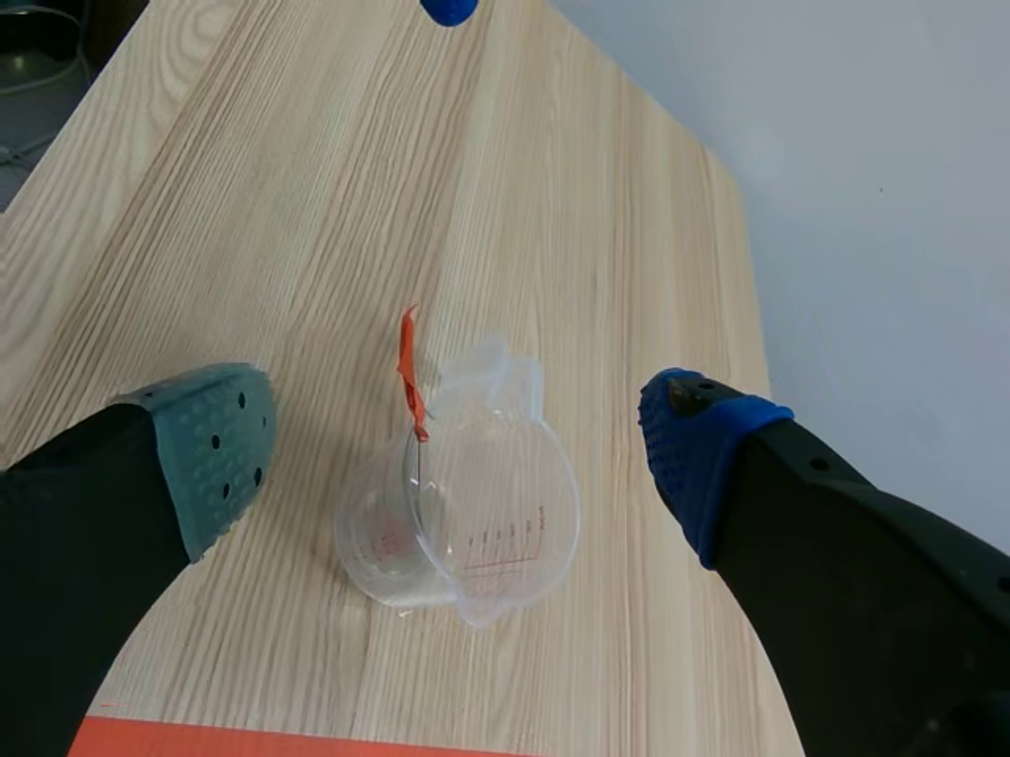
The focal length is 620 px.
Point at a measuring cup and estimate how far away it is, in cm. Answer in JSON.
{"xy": [461, 519], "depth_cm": 33.6}
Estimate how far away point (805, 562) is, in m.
0.083
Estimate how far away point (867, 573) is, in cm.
7.2
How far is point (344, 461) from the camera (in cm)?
31.3
